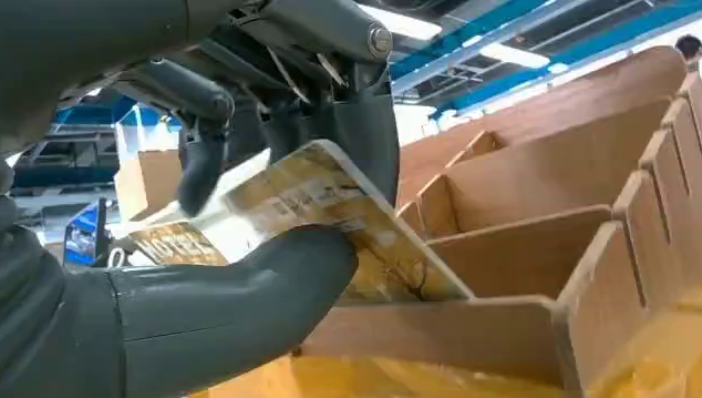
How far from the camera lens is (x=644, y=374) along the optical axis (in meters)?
0.099

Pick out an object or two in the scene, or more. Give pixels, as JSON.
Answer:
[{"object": "glossy yellow-brown printed card", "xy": [323, 207]}]

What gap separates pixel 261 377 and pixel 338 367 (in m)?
0.047

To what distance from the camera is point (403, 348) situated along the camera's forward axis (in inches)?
4.86

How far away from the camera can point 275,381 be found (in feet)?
0.565

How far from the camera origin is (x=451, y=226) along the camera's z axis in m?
0.229

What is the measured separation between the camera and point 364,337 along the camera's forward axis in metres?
0.134

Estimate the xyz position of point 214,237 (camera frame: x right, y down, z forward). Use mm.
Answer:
(-45, 13, 157)

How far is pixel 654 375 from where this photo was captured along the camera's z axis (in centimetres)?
10.0

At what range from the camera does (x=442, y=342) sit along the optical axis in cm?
11.3

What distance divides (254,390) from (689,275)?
14.9cm

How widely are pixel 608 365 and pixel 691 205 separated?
7.3 centimetres

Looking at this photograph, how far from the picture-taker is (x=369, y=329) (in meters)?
0.131

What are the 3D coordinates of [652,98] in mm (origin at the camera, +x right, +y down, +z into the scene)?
(124, -42, 197)

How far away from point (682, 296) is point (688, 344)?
1.2 centimetres
